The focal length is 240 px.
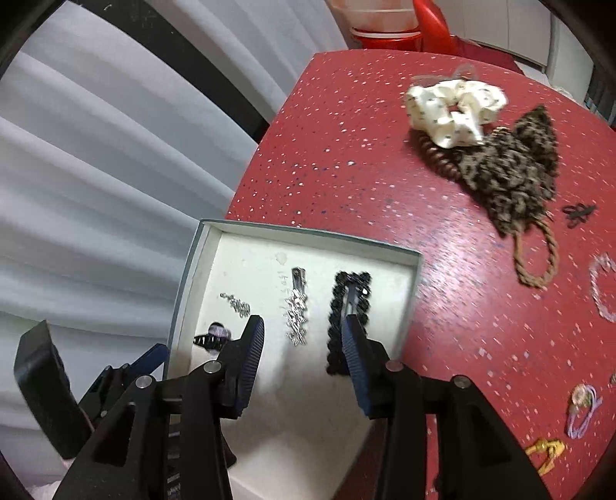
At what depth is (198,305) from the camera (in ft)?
0.78

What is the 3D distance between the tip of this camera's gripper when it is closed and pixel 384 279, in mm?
74

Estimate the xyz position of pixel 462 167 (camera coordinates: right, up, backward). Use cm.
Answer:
(12.6, 7.4, -14.1)

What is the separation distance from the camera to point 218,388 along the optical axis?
70 mm

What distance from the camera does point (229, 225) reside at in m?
0.21

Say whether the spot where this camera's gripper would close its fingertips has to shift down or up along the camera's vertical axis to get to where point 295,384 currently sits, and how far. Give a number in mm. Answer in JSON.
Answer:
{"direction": "down", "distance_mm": 64}

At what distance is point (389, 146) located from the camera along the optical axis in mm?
191

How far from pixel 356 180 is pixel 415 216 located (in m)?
0.06

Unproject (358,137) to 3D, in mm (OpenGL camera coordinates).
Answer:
(57, 125, -208)

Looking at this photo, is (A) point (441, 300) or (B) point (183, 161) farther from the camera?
(B) point (183, 161)

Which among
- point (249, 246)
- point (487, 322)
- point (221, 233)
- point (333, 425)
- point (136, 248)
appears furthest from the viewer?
point (136, 248)

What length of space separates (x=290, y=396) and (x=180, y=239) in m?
0.33

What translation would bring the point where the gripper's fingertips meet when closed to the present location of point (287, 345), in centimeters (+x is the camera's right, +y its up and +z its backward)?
(-1.2, -3.3, -5.6)

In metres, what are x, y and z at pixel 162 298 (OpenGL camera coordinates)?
(-0.273, -0.072, -0.401)

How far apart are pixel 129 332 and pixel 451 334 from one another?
49.4cm

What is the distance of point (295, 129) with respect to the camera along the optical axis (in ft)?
0.81

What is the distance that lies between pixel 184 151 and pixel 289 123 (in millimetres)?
203

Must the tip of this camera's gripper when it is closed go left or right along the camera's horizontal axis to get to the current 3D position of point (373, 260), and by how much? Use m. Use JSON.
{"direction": "right", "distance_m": 0.053}

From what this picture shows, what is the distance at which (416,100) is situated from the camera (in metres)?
0.13

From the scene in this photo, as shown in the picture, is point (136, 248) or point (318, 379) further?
point (136, 248)

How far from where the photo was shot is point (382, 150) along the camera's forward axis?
0.19 meters

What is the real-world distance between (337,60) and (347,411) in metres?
0.43

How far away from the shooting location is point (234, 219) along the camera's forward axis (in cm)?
25.2

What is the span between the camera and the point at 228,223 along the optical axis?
0.688ft

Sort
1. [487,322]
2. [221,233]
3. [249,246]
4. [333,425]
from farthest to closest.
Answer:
[221,233] > [249,246] > [333,425] > [487,322]

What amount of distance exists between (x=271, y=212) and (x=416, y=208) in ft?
0.45

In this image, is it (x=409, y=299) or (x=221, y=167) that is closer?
(x=409, y=299)
